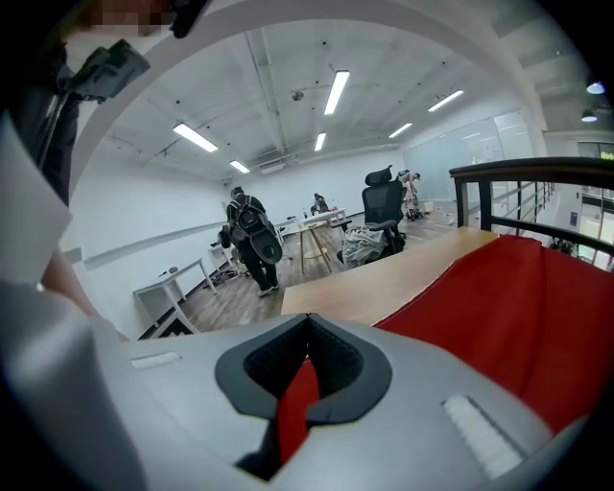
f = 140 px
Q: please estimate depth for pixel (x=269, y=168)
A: Maybe 5.09m.
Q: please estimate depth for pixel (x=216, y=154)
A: Maybe 3.51m.
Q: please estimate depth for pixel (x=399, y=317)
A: Maybe 0.24m.
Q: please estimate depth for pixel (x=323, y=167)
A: Maybe 5.40m.
